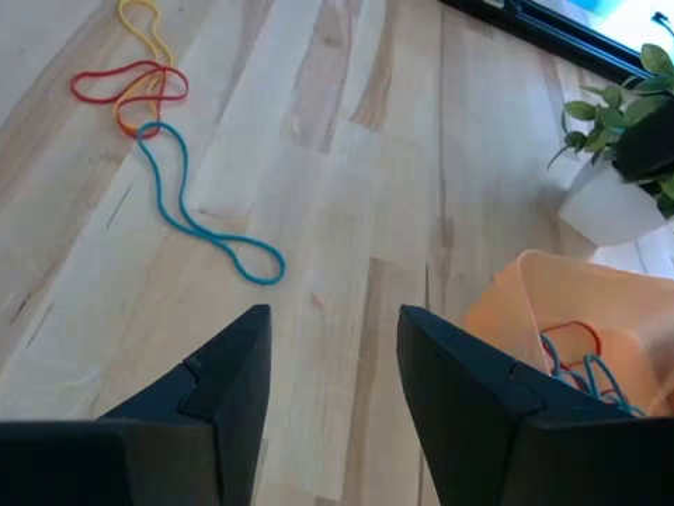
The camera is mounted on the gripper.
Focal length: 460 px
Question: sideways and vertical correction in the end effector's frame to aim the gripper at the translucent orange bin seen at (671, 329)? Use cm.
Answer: The gripper should go 27.7 centimeters to the right and 12.5 centimeters down.

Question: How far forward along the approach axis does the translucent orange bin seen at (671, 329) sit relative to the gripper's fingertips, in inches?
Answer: Still 8.3 inches.

